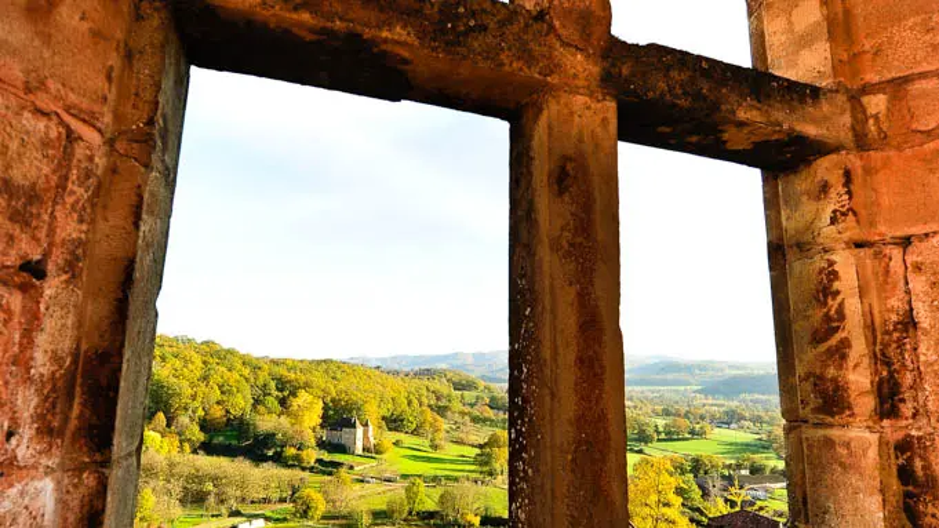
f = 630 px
Input: distance from the weathered stone block located at column 890, row 331 to the horizontal stone beam located at column 721, row 108?
Output: ~61 centimeters
